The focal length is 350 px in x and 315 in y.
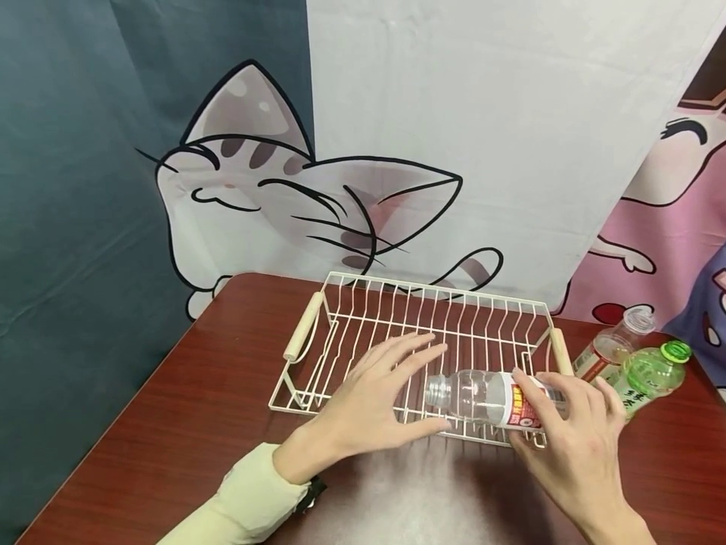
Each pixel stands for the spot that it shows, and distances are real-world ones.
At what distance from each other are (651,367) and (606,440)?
0.258 meters

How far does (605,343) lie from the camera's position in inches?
22.32

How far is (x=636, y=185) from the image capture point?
0.518 metres

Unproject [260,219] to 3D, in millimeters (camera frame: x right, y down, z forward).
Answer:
(-204, -117, 731)

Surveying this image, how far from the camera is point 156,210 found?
0.565 metres

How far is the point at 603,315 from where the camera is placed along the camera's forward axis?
714 millimetres

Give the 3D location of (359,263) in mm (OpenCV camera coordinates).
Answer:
(-6, -21, 752)

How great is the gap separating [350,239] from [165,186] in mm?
323

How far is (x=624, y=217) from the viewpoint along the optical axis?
21.99 inches

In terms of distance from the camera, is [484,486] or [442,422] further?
[484,486]

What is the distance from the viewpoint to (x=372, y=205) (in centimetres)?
64.2

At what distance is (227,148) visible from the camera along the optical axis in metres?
0.630

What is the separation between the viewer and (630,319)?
0.495 meters

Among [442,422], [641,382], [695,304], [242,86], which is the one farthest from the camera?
[695,304]

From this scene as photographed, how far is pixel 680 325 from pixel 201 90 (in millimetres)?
1000

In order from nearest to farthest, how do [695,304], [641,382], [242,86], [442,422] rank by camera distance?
[442,422], [641,382], [242,86], [695,304]

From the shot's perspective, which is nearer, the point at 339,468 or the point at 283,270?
the point at 339,468

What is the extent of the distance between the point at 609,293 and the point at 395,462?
1.812 feet

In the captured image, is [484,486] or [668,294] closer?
[484,486]

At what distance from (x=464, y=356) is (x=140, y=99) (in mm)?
682

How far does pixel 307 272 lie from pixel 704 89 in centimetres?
78.4

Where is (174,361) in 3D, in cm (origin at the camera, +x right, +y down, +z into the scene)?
(-31.9, 16.8, 63.7)

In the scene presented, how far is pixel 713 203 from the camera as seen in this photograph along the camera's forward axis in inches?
20.37
